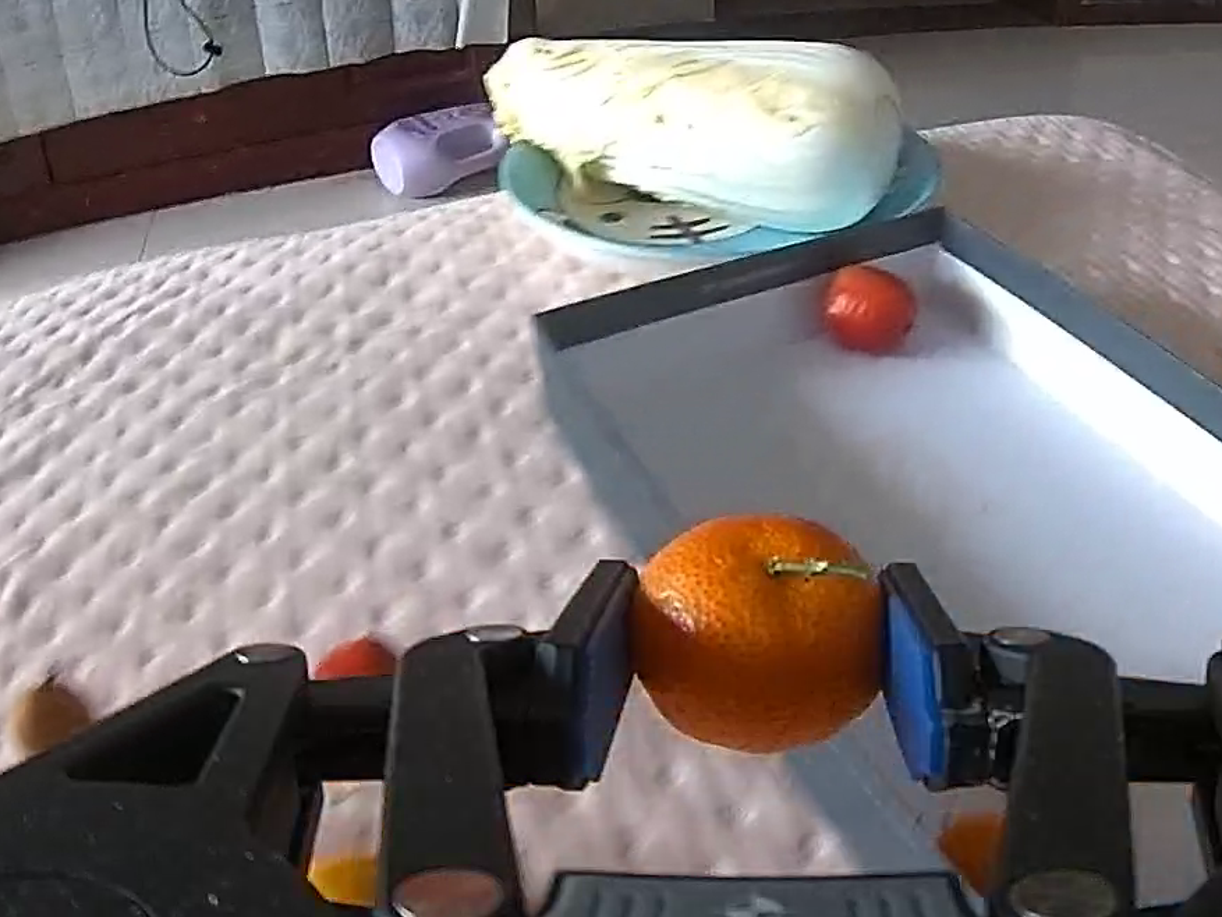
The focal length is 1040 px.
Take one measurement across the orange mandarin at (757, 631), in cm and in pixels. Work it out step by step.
True span ≈ 3.4 cm
Opposite edges: (757, 514), (757, 753)
Span in the image = 753 - 514 = 239 px
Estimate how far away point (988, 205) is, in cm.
51.7
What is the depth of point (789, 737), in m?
0.14
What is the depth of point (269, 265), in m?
0.46
